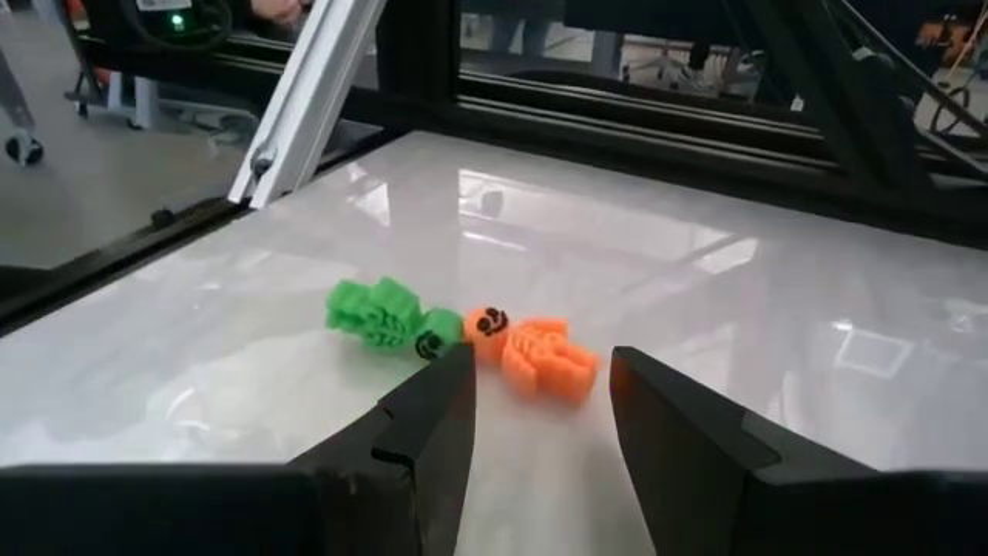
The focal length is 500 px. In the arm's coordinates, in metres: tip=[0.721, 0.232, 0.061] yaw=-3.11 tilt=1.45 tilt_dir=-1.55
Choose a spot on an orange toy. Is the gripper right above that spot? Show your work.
Orange toy: pixel (533, 349)
Going straight down, the gripper lands at: (536, 419)
Error right in the image ≈ -0.001 m
Error up in the image ≈ 0.010 m
Image right, in the arm's axes = (cos(yaw), sin(yaw)) = (cos(-3.11), sin(-3.11)) = (-1.000, -0.032)
Image up, in the arm's axes = (-sin(yaw), cos(yaw)) = (0.032, -1.000)
Move = error right × image right + error up × image up = -0.001 × (-1.000, -0.032) + 0.010 × (0.032, -1.000) = (0.001, -0.010) m
Target = tip + move = (0.721, 0.232) + (0.001, -0.010) = (0.722, 0.222) m
Length of the move = √(0.001² + (-0.010)²) = 0.010 m
Lined up (within 0.02 m)? 0.010 < 0.02, so yes
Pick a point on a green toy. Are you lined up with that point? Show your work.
Green toy: pixel (378, 314)
Going straight down, the gripper lands at: (536, 419)
Error right in the image ≈ -0.039 m
Error up in the image ≈ 0.018 m
Image right, in the arm's axes = (cos(yaw), sin(yaw)) = (cos(-3.11), sin(-3.11)) = (-1.000, -0.032)
Image up, in the arm's axes = (-sin(yaw), cos(yaw)) = (0.032, -1.000)
Move = error right × image right + error up × image up = -0.039 × (-1.000, -0.032) + 0.018 × (0.032, -1.000) = (0.040, -0.017) m
Target = tip + move = (0.721, 0.232) + (0.040, -0.017) = (0.761, 0.215) m
Length of the move = √(0.040² + (-0.017)²) = 0.043 m
Lined up (within 0.02 m)? 0.043 ≥ 0.02, so no
